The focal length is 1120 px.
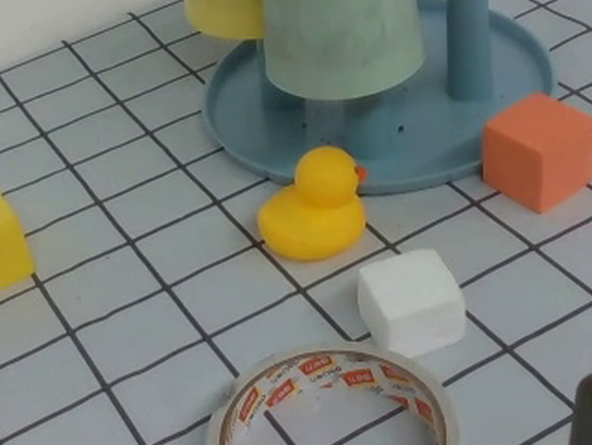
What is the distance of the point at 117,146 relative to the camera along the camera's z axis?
1.990 ft

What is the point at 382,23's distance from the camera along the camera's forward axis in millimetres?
501

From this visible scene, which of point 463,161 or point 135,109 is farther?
point 135,109

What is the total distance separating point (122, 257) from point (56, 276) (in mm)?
32

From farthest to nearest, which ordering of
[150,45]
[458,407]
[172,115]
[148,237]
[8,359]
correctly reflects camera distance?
[150,45], [172,115], [148,237], [8,359], [458,407]

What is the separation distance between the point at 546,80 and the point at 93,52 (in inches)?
10.88

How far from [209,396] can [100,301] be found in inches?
3.24

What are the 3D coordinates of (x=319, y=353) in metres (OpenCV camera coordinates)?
(0.009, 0.051, 0.444)

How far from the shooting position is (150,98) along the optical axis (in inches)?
25.27

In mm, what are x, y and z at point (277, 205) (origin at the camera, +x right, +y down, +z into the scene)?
(-8, -8, 514)

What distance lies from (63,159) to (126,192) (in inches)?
2.11

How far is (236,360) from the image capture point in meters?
0.471

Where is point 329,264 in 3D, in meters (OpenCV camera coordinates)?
(0.015, 0.019, 0.511)

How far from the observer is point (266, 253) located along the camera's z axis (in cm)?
52.2

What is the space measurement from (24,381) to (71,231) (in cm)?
9.9

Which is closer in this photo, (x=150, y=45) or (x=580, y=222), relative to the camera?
(x=580, y=222)

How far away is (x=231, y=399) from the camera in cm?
43.0

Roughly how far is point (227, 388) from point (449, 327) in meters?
0.093

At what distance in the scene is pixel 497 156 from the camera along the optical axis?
52.7cm

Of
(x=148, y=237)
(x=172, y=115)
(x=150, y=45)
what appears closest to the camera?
(x=148, y=237)

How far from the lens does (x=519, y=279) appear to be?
0.491 metres

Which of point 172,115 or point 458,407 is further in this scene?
point 172,115

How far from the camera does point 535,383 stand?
44.6 cm
